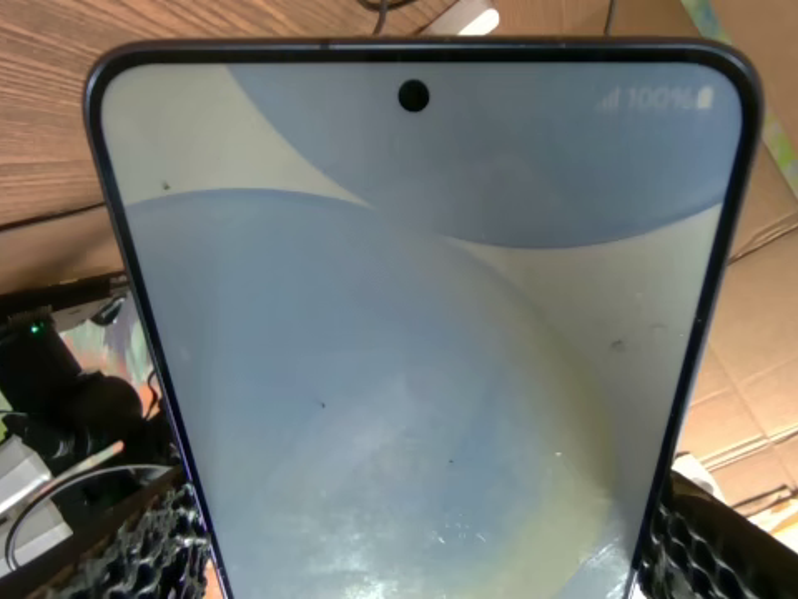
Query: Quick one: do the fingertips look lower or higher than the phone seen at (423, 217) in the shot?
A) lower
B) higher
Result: A)
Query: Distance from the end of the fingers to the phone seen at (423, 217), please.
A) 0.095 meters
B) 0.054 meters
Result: B)
